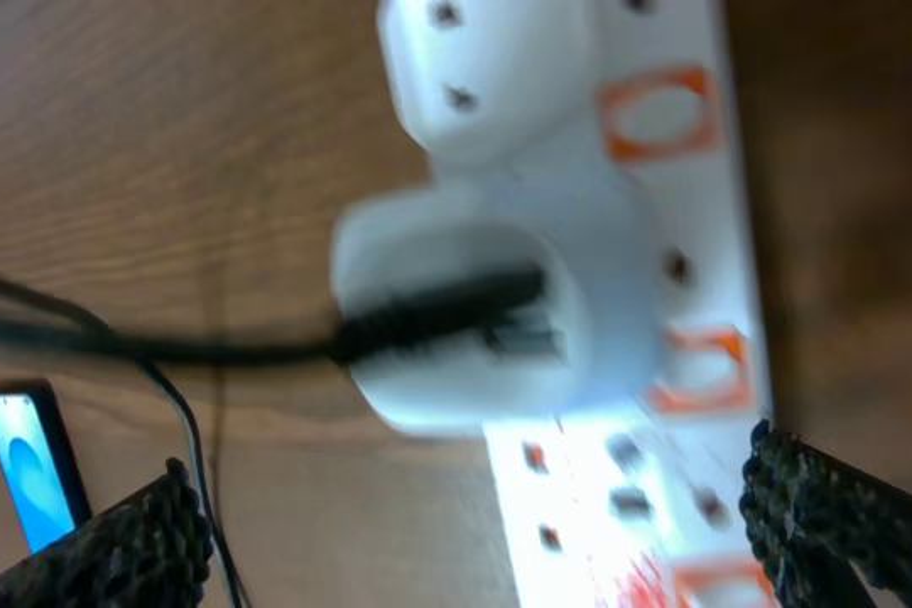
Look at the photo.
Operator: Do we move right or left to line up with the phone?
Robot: left
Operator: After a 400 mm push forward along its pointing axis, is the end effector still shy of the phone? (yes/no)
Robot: no
